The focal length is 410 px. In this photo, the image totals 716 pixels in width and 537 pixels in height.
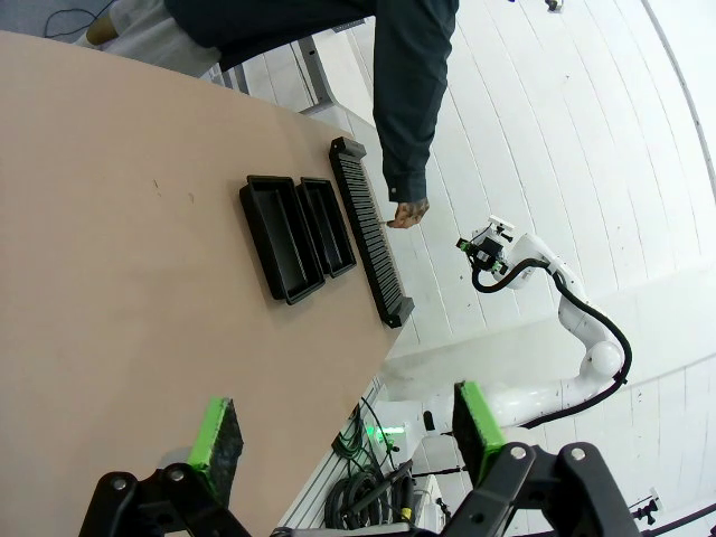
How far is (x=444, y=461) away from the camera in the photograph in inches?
85.36

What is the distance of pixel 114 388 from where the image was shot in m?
0.290

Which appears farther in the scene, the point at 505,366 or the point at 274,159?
the point at 505,366

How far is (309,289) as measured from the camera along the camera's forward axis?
62.3 centimetres

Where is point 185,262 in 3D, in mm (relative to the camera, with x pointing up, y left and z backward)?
(13, 190, -418)

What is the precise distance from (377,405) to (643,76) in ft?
6.971

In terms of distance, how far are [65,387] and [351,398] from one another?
528 mm

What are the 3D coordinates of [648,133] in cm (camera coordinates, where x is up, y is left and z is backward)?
(74.2, -153.5, -165.8)

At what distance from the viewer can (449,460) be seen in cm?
215.5

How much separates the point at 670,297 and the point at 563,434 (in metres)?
0.986

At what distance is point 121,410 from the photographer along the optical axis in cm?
29.0

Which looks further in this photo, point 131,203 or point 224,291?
point 224,291

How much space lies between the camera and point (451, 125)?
6.578ft

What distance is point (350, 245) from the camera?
838 millimetres

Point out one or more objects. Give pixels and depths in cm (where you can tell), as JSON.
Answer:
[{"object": "rack", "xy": [368, 229], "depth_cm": 99.7}, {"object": "trays", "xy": [280, 237]}]

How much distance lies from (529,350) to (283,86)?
2.094 metres

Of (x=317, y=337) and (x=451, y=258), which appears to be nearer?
(x=317, y=337)

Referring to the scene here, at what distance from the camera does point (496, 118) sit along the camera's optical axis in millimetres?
1924
